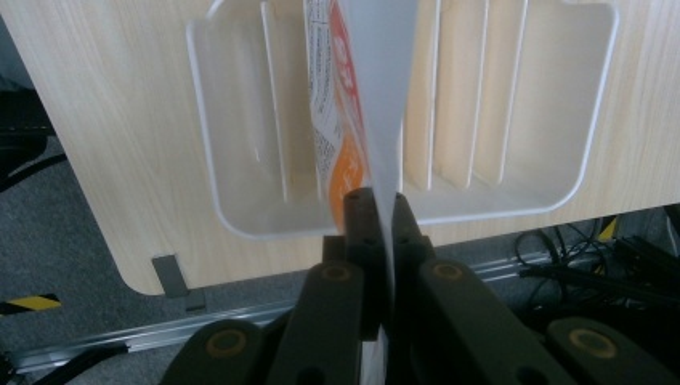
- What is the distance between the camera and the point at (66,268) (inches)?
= 36.9
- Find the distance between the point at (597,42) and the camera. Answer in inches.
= 8.1
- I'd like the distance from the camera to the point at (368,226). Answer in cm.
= 9.0
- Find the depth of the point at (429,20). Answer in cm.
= 26.6
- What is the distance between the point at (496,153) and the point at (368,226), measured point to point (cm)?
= 25.8
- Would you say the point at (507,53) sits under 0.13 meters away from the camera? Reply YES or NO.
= NO
